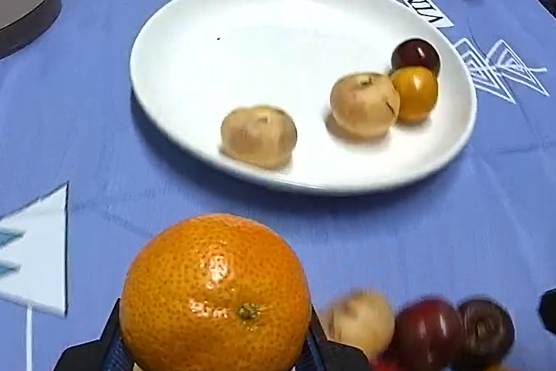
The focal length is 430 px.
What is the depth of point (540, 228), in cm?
24.5
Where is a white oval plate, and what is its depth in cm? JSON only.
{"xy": [269, 18], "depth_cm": 36.9}
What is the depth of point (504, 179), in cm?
27.0
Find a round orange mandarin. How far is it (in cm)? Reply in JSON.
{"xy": [215, 307], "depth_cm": 8.7}
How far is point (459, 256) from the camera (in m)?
0.24
